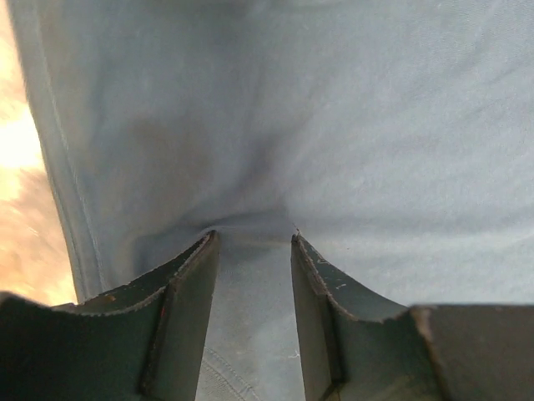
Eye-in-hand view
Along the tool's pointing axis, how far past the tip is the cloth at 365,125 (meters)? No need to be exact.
Estimated 0.05m.

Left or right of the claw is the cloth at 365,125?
Right!

